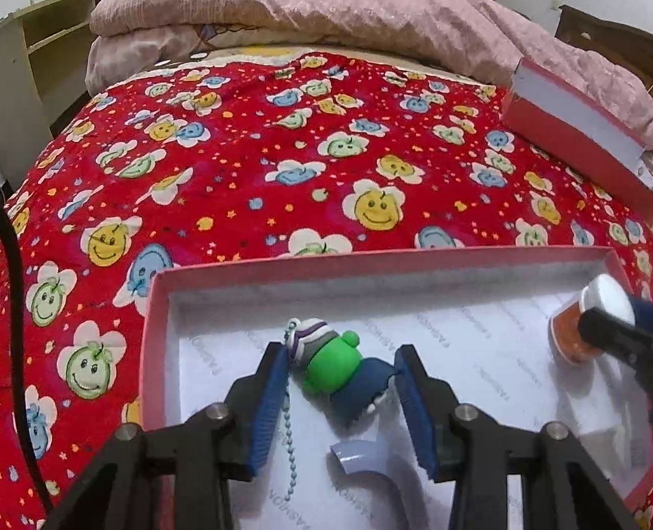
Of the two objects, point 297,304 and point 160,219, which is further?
point 160,219

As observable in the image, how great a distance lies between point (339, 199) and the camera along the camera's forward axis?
0.178 metres

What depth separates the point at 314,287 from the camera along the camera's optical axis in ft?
0.437

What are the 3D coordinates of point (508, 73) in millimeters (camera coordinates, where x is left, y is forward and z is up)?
(-368, 476, 398)

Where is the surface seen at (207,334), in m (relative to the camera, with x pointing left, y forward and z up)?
(0.053, 0.130, -0.030)

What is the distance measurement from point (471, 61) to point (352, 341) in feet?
2.098

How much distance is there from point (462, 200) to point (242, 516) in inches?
8.66

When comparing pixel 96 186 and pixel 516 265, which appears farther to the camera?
pixel 96 186

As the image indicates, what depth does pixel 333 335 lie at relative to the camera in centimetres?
11.9

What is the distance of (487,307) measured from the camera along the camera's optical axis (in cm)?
15.4

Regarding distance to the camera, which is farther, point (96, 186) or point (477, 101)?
point (477, 101)

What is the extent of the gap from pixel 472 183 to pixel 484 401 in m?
0.163

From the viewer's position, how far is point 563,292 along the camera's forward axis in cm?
16.8

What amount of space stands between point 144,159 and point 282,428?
20.4cm

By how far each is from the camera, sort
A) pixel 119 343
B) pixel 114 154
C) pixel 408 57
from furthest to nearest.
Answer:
pixel 408 57, pixel 114 154, pixel 119 343

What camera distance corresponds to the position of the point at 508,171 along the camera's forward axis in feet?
0.841

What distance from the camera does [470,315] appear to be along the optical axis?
0.496 feet

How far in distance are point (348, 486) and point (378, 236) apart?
0.126 meters

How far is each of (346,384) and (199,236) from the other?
0.350 ft

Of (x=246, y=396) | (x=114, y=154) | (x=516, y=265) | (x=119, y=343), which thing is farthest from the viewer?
(x=114, y=154)

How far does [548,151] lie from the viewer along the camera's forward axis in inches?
12.01

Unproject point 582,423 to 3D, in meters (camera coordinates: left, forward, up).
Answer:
(-0.153, 0.123, -0.095)

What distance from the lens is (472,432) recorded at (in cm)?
6.6
